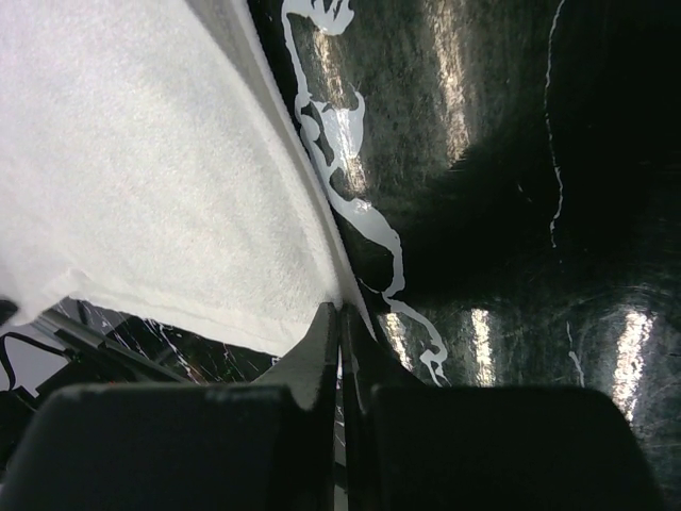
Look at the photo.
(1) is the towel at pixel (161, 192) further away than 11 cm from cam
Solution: yes
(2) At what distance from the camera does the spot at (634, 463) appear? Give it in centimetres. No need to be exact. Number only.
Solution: 3
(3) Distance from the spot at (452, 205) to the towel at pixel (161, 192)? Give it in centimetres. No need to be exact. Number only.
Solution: 12
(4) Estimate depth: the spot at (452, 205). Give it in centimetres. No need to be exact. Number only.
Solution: 10
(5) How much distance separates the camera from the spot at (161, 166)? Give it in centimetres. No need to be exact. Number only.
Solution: 15
